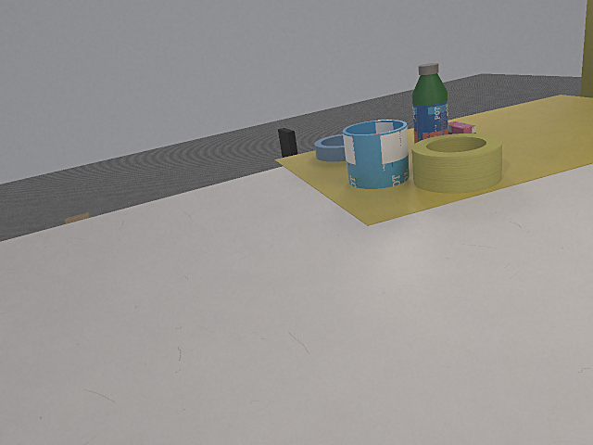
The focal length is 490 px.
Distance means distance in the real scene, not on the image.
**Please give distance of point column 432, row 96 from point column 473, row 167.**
18 cm

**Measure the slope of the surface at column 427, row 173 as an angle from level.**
90 degrees

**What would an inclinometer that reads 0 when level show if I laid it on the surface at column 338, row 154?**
90 degrees

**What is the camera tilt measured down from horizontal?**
22 degrees

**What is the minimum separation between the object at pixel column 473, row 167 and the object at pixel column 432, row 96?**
6 cm

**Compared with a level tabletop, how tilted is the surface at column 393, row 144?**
90 degrees

